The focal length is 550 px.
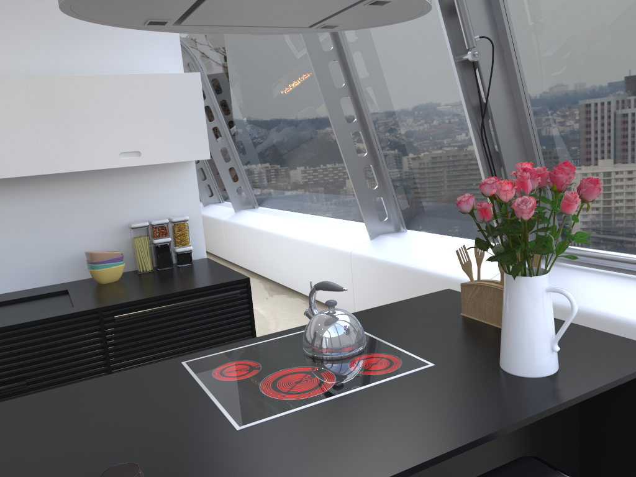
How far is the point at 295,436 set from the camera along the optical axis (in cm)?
134

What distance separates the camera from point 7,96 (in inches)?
112

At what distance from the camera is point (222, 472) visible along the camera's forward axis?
122cm

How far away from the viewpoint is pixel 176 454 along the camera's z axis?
4.28 feet

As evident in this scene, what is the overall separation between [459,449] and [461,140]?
280 cm

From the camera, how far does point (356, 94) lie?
4.47 metres

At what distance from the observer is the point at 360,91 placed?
4453 millimetres

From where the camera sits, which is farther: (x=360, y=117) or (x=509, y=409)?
(x=360, y=117)

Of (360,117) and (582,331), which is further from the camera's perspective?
(360,117)

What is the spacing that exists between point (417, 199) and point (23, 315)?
2919 millimetres

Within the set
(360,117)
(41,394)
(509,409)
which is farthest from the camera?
(360,117)

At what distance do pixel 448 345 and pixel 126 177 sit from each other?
2.44 meters

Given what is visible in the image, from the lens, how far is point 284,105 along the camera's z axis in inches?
225

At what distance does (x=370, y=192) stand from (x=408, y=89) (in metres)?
1.02

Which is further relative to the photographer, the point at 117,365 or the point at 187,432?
the point at 117,365

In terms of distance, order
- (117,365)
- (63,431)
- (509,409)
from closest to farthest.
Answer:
(509,409)
(63,431)
(117,365)

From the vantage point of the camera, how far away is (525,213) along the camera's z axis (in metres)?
1.34

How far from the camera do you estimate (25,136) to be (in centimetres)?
290

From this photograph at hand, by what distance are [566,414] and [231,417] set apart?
3.91 ft

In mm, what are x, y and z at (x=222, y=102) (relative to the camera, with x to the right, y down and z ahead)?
(-1260, -1782, 7233)

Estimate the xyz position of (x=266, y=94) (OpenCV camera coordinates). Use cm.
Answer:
(-56, -156, 598)

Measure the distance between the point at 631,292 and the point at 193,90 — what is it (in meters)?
2.62

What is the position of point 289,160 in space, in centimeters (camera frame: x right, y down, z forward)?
(-32, -88, 622)
